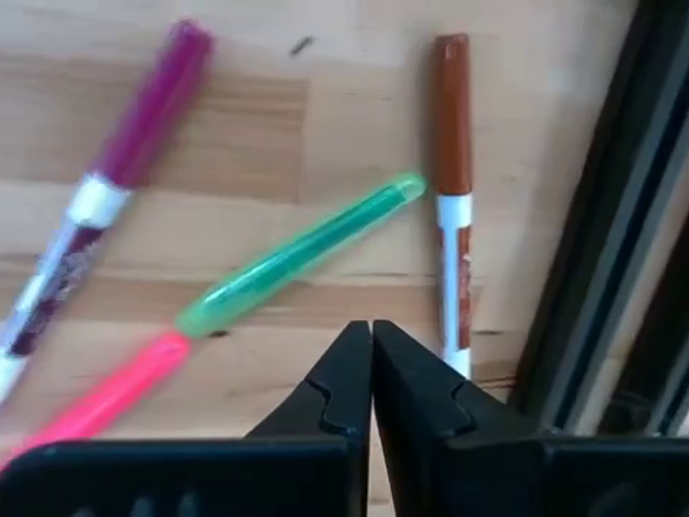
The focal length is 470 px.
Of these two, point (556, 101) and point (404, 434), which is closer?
point (404, 434)

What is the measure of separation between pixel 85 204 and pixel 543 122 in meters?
0.15

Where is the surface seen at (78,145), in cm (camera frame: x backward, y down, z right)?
(-12.7, -3.2, -7.5)

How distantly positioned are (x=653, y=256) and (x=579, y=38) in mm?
95

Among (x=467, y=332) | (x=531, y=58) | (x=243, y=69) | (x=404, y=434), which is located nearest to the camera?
(x=404, y=434)

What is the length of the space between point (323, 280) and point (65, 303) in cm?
8.4

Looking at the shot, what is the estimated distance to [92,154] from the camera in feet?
0.42

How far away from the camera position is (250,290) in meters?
0.15

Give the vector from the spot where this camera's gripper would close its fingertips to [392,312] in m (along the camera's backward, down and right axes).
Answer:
(-0.068, 0.001, 0.011)

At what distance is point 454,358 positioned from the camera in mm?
180

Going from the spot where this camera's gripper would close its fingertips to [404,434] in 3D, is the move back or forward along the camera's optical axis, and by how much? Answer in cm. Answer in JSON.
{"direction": "back", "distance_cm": 3.5}

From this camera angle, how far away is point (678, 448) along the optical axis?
36 millimetres

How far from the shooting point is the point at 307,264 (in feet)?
0.49

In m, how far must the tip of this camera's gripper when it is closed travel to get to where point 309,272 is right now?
0.06

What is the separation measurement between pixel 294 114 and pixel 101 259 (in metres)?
0.07

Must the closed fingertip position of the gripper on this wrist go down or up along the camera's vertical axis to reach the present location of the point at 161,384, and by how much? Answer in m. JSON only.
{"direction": "down", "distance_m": 0.025}

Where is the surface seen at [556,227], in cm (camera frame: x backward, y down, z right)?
(-18.1, -1.2, 8.1)

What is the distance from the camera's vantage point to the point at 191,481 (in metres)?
0.04

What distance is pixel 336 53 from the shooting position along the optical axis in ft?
0.45

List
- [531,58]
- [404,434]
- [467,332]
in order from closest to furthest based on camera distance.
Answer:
1. [404,434]
2. [531,58]
3. [467,332]

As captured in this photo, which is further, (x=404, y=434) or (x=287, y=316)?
(x=287, y=316)

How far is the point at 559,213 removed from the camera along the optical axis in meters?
0.18

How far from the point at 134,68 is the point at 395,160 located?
3.23 inches

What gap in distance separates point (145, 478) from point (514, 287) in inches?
6.83

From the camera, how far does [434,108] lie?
149mm

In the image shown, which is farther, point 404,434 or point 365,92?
point 365,92

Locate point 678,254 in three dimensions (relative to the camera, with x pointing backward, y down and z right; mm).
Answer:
(-195, -1, 137)
